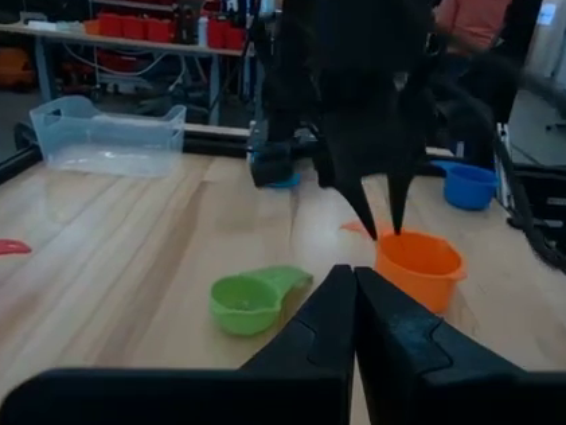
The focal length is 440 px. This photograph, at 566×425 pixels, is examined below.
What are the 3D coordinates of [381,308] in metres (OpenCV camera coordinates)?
(0.019, 0.018, 0.081)

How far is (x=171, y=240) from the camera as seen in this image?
0.506 meters

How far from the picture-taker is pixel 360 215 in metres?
0.357

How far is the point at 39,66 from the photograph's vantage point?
3.294 metres

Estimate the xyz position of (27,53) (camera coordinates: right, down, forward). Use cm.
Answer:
(-223.6, -140.3, 402.4)

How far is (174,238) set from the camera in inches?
20.06

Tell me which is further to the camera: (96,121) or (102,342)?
(96,121)

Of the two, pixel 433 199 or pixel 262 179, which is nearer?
pixel 262 179

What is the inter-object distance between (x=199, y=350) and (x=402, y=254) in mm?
219

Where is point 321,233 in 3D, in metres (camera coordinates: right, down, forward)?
(0.050, 0.026, 0.544)

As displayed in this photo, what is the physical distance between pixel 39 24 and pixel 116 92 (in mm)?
921

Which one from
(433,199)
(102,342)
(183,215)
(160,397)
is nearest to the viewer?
(160,397)

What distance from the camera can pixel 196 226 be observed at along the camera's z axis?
537 mm

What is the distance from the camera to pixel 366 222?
0.362 meters

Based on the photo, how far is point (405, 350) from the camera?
2.61 inches

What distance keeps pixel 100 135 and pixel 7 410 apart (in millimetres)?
704

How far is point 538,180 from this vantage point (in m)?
0.757

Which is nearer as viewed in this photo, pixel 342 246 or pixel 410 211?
pixel 342 246

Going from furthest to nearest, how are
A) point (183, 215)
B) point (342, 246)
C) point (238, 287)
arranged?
1. point (183, 215)
2. point (342, 246)
3. point (238, 287)

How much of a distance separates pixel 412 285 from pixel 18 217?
0.449 m

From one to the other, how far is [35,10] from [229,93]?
1.614 metres

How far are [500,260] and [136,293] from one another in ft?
1.358

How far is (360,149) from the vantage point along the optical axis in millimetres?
275
